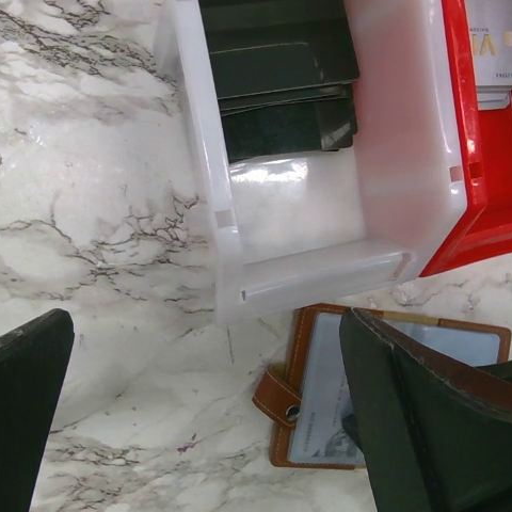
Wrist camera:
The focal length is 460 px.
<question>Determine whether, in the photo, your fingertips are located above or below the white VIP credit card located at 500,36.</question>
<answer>below</answer>
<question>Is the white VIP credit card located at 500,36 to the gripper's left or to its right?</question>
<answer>right</answer>
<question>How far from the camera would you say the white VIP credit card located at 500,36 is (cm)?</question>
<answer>27.5</answer>
